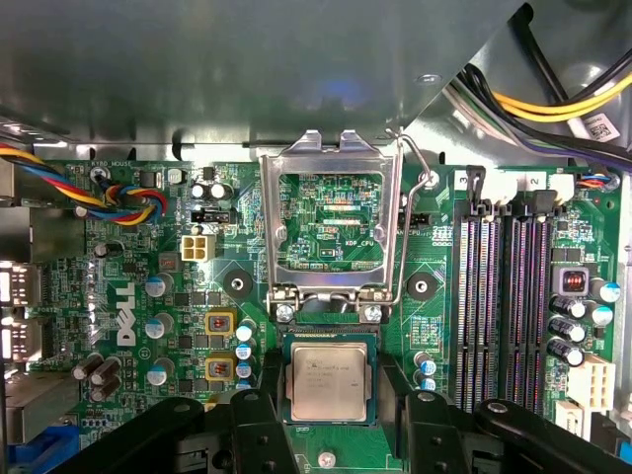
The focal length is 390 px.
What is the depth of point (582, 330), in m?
0.148
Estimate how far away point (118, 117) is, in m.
0.122
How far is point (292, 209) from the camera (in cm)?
15.7
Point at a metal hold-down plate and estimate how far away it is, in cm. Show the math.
Position in the image: (306, 157)
Opposite edges: (266, 221), (396, 218)
Size in pixels = sqrt((396 - 266)^2 + (221 - 218)^2) = 130 px
Real size: about 4.8 cm
Distance from the camera = focal length * real size / size in pixels = 390 * 4.8 / 130 = 14.4 cm
